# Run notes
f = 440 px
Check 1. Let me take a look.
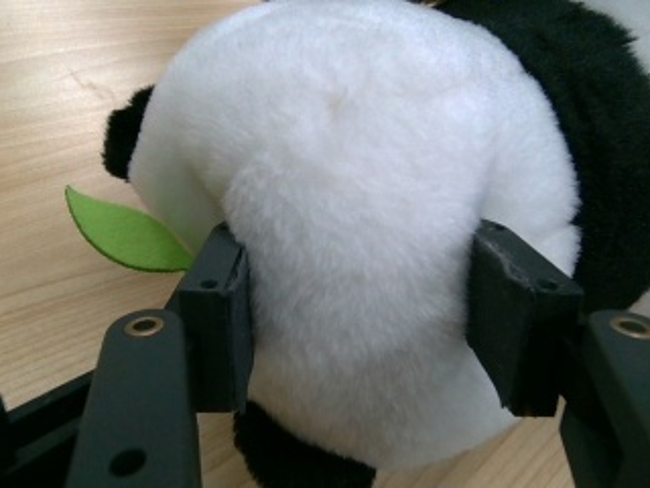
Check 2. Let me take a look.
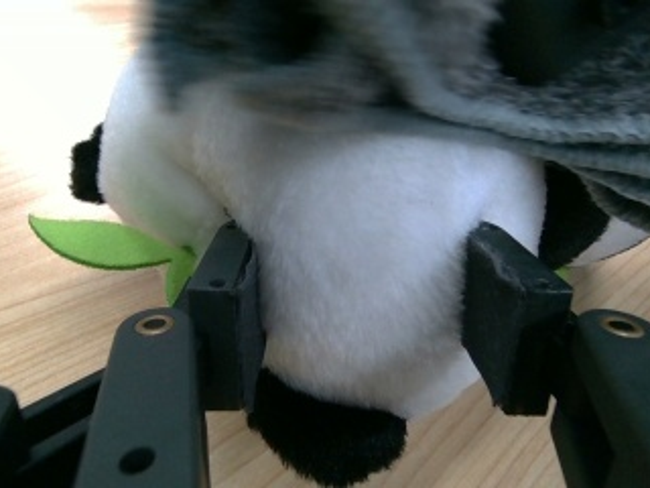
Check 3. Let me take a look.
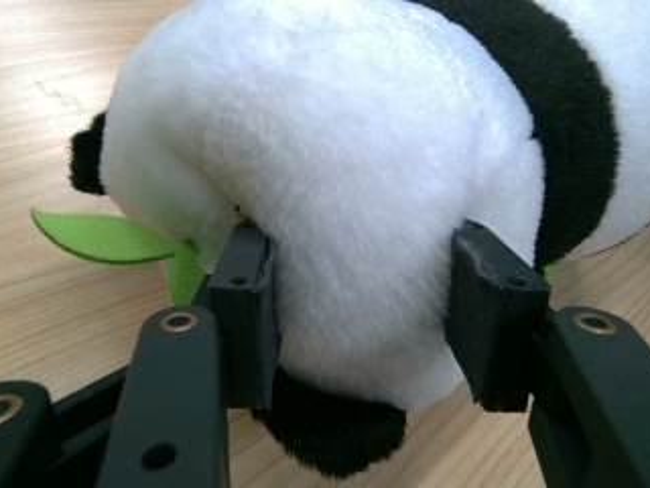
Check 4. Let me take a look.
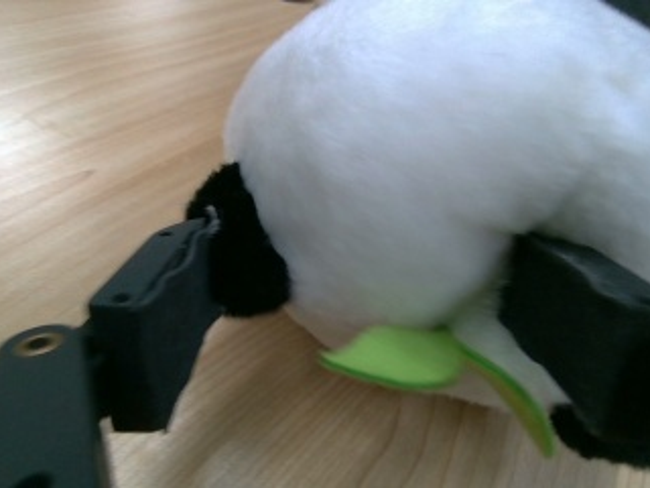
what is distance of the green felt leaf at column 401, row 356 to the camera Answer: The depth is 92 millimetres.
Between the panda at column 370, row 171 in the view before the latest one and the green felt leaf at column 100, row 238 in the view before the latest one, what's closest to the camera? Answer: The panda is nearer.
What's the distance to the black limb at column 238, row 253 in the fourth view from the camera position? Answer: Close to 96 millimetres.
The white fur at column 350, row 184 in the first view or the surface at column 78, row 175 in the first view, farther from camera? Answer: The surface at column 78, row 175 in the first view is deeper.
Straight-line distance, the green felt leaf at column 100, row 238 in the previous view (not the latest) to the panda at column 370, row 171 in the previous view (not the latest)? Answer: Estimated: 76 millimetres.
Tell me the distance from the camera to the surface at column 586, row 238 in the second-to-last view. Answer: 143 millimetres.
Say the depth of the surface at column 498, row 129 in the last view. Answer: Depth: 89 millimetres.
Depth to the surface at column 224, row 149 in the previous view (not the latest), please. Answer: Looks like 100 millimetres.
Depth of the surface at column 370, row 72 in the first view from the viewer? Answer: About 99 millimetres from the camera.
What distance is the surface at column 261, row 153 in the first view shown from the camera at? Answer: Close to 97 millimetres.
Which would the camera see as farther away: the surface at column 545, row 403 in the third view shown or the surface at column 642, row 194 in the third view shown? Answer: The surface at column 642, row 194 in the third view shown is further away.
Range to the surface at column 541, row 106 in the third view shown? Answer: 121 millimetres from the camera.
